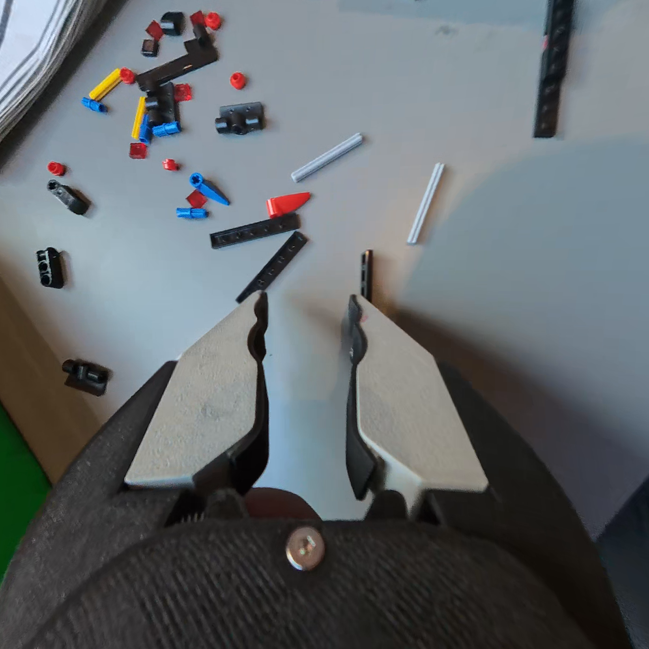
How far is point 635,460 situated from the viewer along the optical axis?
141 mm

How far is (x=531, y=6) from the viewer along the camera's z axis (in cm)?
15.4

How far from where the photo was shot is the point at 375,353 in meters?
0.097

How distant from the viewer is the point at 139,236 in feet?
0.575

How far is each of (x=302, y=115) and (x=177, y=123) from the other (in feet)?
0.225

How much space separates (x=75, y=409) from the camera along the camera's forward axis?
0.176 metres

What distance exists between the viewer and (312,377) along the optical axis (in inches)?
6.31

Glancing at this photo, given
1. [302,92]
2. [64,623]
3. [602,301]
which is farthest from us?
[302,92]

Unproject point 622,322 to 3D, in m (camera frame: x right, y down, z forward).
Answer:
(0.128, -0.001, 0.144)

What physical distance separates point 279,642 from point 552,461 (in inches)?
5.90

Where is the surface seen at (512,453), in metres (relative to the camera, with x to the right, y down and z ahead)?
(0.040, 0.028, 0.070)

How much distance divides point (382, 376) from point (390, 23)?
7.16 inches

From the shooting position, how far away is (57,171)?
0.587 ft

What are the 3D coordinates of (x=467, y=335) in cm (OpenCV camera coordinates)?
(6.6, 0.5, 15.2)

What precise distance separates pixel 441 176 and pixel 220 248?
0.117 meters

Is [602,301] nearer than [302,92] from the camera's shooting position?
Yes

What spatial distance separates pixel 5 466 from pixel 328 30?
0.935 feet

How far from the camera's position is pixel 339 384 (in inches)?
6.24

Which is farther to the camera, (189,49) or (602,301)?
(189,49)

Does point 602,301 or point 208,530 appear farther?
point 602,301

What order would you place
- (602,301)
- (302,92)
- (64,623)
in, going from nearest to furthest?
(64,623), (602,301), (302,92)

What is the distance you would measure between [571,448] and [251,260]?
173 millimetres

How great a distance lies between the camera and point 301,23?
168 mm
